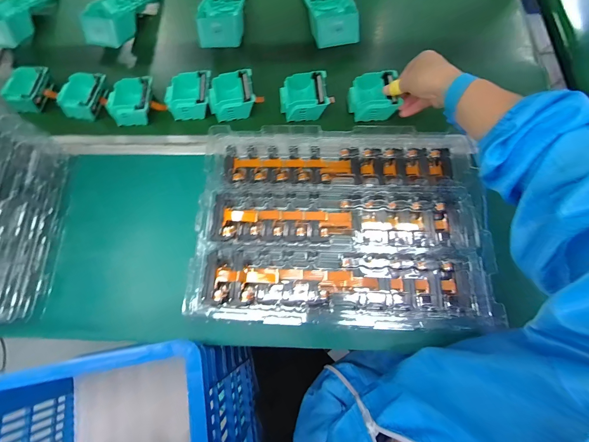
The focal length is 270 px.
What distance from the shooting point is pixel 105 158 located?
19.16 inches

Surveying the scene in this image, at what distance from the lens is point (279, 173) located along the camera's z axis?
415 millimetres

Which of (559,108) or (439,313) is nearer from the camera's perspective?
(559,108)

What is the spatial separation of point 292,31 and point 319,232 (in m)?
0.601

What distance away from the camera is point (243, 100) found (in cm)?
47.2

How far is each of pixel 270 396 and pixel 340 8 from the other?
2.910ft

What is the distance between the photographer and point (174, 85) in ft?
1.611

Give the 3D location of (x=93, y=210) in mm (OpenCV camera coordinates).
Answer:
(-346, -17, 472)

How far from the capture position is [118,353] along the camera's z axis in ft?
1.125

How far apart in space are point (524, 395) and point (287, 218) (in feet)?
0.967

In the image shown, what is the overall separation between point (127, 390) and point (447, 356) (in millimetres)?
734

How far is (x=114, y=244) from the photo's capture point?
48.9 centimetres

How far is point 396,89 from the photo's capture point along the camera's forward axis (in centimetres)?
44.5

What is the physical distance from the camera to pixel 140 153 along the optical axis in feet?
1.626

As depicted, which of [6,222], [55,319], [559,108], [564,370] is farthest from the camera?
[55,319]

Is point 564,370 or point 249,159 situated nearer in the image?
point 564,370

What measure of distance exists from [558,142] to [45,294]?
0.675 metres

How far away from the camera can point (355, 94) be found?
1.574ft

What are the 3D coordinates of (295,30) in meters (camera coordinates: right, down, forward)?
(0.004, -0.491, 0.703)

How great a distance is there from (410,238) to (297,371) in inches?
21.22

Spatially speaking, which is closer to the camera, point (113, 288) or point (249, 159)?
point (249, 159)

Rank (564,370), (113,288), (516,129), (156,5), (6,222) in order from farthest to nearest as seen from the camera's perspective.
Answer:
(156,5) → (113,288) → (6,222) → (516,129) → (564,370)

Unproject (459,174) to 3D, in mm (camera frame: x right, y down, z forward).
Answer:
(245, -69, 406)
